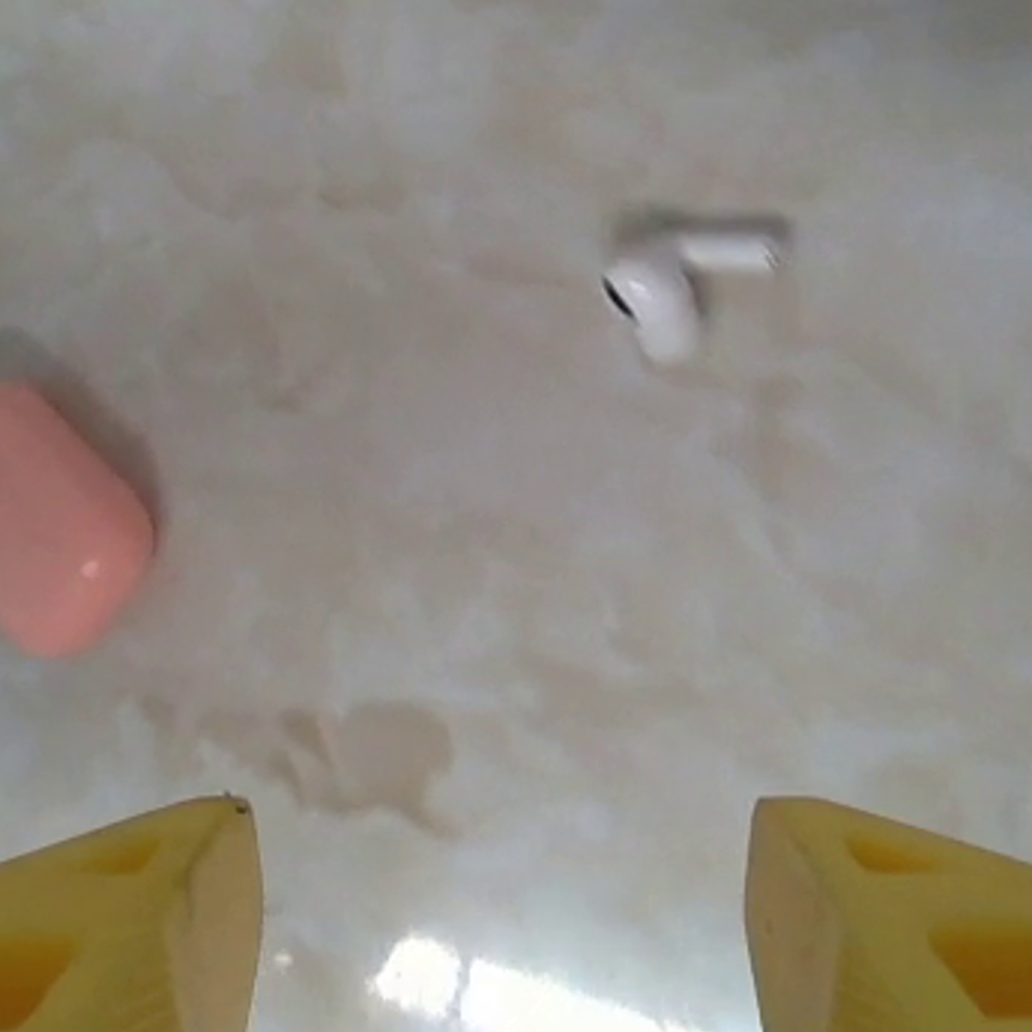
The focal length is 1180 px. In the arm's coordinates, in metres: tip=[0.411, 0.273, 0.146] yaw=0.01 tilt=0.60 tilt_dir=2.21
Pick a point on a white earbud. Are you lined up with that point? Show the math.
White earbud: at (653, 285)
Where the gripper would land if lowered straight down: (765, 615)
Error right in the picture ≈ -0.017 m
Error up in the picture ≈ 0.060 m
Picture right, in the arm's axes = (cos(yaw), sin(yaw)) = (cos(0.01), sin(0.01)) = (1.000, 0.010)
Picture up, in the arm's axes = (-sin(yaw), cos(yaw)) = (-0.010, 1.000)
Move = error right · picture right + error up · picture up = -0.017 · (1.000, 0.010) + 0.060 · (-0.010, 1.000) = (-0.018, 0.060) m
Target = tip + move = (0.411, 0.273) + (-0.018, 0.060) = (0.393, 0.333) m
Distance to move = √((-0.018)² + 0.060²) = 0.063 m
Lined up (within 0.02 m)? 0.063 ≥ 0.02, so no
